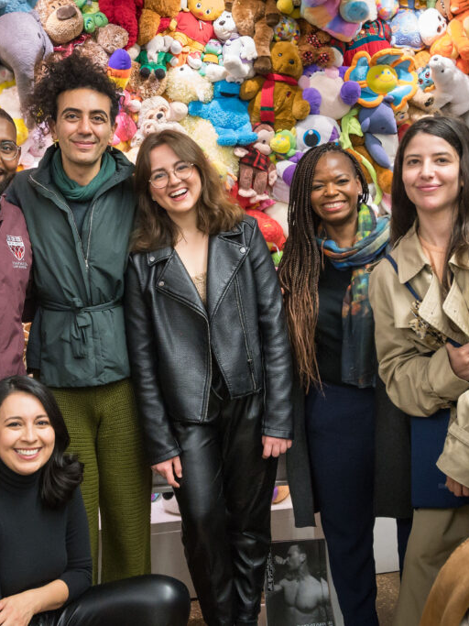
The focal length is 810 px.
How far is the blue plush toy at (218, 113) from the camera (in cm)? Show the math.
Edges: (218, 81), (244, 146)
Physical span ≈ 28.0 cm
Span in pixels = √((244 - 218)² + (146 - 81)²) = 70 px
Distance from the camera = focal length × physical span / span in pixels = 810 × 28.0 / 70 = 324.0 cm
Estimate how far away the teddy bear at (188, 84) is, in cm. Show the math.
Edges: (166, 84), (212, 84)
Physical span ≈ 18.1 cm
Span in pixels = 212 - 166 = 46 px
Distance from the camera = focal length × physical span / span in pixels = 810 × 18.1 / 46 = 318.7 cm
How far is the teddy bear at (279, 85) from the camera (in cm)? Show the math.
Edges: (277, 41), (277, 130)
Physical span ≈ 35.8 cm
Span in pixels = 130 - 41 = 89 px
Distance from the camera = focal length × physical span / span in pixels = 810 × 35.8 / 89 = 325.8 cm
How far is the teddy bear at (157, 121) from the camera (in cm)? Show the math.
Edges: (136, 130), (185, 130)
Physical span ≈ 19.3 cm
Span in pixels = 185 - 136 = 49 px
Distance from the camera = focal length × physical span / span in pixels = 810 × 19.3 / 49 = 319.0 cm
